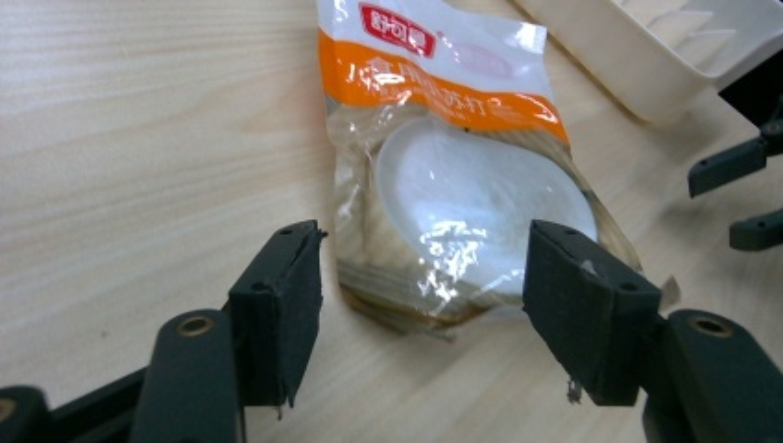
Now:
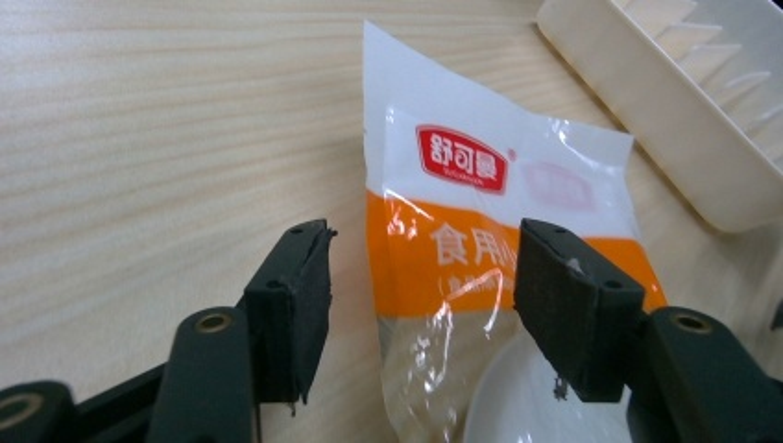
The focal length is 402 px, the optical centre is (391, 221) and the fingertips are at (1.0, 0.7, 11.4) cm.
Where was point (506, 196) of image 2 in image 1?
[434, 60]
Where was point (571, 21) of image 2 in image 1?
out of view
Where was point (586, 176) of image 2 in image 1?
[507, 57]
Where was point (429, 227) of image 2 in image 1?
[366, 58]
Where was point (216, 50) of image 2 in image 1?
out of view
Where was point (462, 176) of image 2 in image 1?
[397, 41]
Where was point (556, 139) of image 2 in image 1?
[480, 30]
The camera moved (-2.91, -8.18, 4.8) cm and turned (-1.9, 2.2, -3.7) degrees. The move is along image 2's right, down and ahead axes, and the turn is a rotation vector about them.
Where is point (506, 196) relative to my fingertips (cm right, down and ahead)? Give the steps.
Same point in image 1: (434, 60)
Lens distortion: small
With the camera's turn undone = (434, 60) rotated by (1.9, -2.2, 3.7) degrees = (430, 48)
Disparity in y = 48 − 196 = -148 px
Pixels from centre = 48 − 221 = -173 px
Depth = (focal length × move down − pixels from centre × move ahead) / disparity = (402 × (-8.18) − (-173) × 4.8) / (-148) = (-3288.36 − (-830.4)) / (-148) = -2457.96 / (-148) = 16.6 cm
Right of the camera = (x − centre x) × depth / focal length = (506 − 391) × 16.6 / 402 = 4.7 cm
Down from the camera = (y − centre y) × depth / focal length = (196 − 221) × 16.6 / 402 = -1.0 cm
Offset = (right, down, depth) − fingertips = (4.7, -1.0, 16.6) − (1.0, 0.7, 11.4) = (3.7, -1.7, 5.2) cm
Between the fingers? no
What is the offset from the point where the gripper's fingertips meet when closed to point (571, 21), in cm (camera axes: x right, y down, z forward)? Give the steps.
Same point in image 1: out of view, so can't triangulate
Estimated depth ≈ 29.1 cm
Right of the camera ≈ 13.1 cm
Down from the camera ≈ -14.7 cm
Offset = (right, down, depth) − fingertips = (13.1, -14.7, 29.1) − (1.0, 0.7, 11.4) = (12.1, -15.4, 17.7) cm
Between the fingers? no
